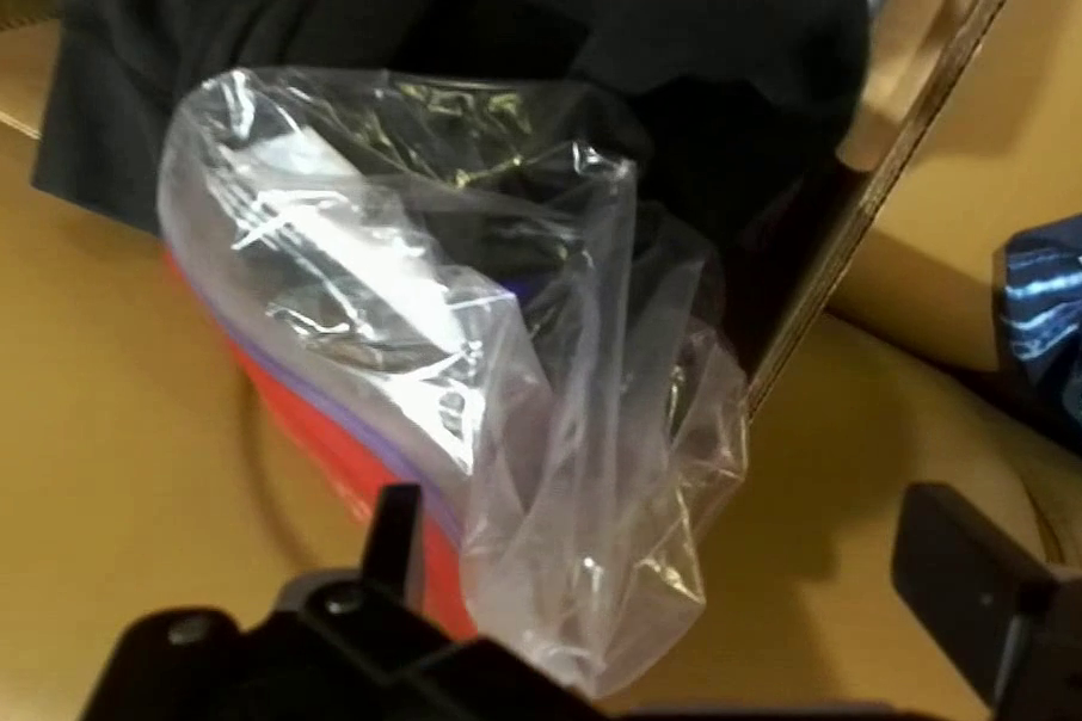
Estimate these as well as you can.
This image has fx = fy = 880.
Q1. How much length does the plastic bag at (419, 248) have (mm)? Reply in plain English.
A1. close to 192 mm

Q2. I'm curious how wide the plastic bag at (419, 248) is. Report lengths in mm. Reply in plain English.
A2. Somewhere near 122 mm.

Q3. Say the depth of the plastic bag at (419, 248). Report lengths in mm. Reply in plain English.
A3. The depth is 265 mm.

